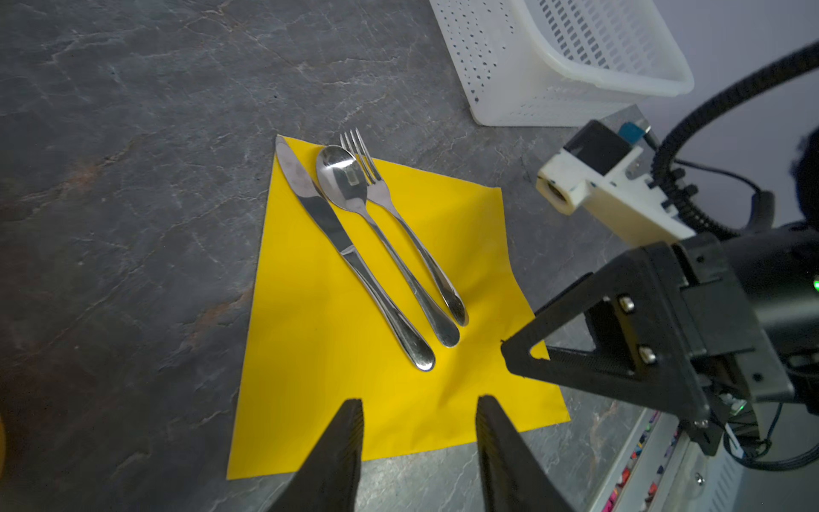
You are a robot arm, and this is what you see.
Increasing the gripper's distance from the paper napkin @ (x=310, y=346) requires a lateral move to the right.
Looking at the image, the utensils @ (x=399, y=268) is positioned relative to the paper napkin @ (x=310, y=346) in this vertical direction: up.
